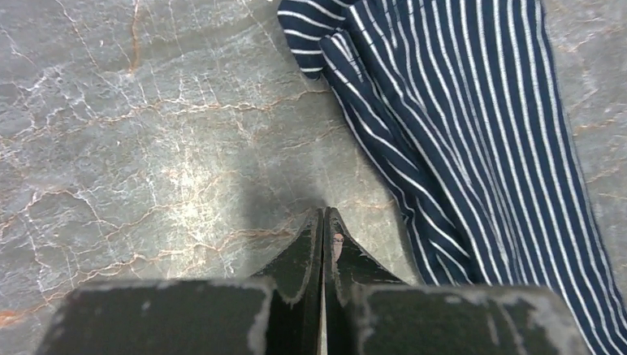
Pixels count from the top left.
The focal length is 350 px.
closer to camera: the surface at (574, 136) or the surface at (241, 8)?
surface at (241, 8)
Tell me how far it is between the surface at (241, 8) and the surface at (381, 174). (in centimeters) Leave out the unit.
9.1
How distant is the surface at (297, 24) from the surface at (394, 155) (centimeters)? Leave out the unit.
6.9
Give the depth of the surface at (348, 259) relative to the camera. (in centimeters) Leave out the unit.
9.0
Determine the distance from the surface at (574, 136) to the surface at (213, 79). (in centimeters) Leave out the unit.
17.4
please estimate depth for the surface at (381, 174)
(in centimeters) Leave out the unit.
15.7
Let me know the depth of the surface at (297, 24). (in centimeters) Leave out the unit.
14.5
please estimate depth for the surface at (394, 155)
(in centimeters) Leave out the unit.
15.2
